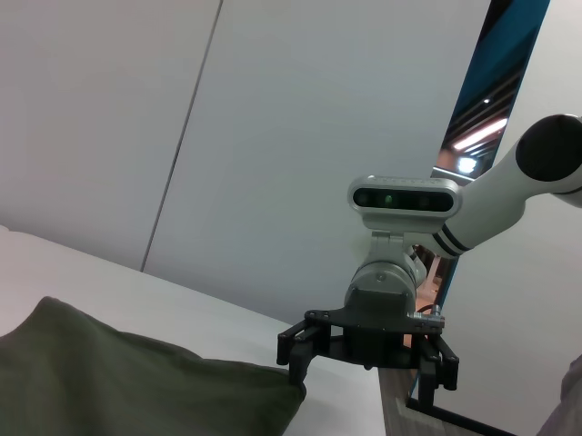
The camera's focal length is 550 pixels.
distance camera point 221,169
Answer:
About 33.9 in
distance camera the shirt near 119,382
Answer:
About 13.5 in
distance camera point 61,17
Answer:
About 34.2 in
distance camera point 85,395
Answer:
About 12.7 in
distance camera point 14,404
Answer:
About 12.1 in
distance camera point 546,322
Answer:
About 85.7 in
